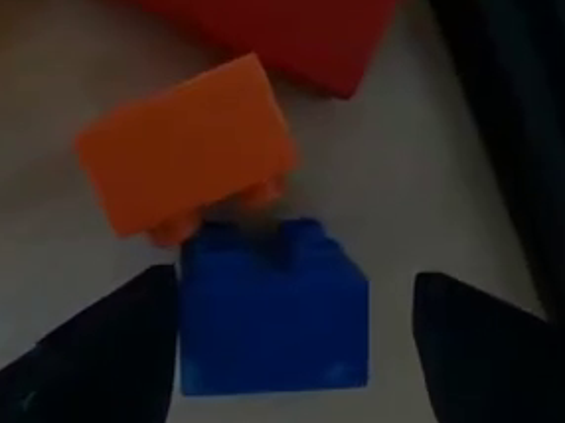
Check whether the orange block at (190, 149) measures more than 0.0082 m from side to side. Yep.
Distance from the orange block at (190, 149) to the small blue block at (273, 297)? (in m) Around 0.028 m.
